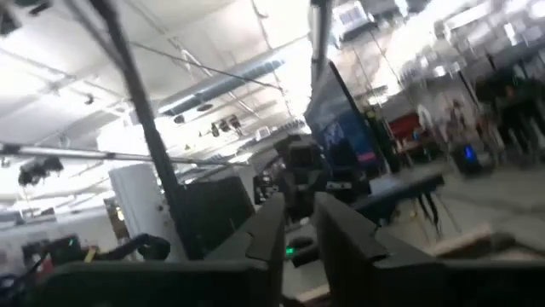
Depth estimate for the point at (397, 241), please. -> Approximately 0.07 m.
What distance separates the point at (29, 234) from the camera? -> Approximately 3.93 m.
Length of the straight line joining the point at (397, 241) and the point at (7, 145)? -> Approximately 3.53 m.
Give the depth of the point at (7, 145) relative to the camera. -> Approximately 2.55 m.
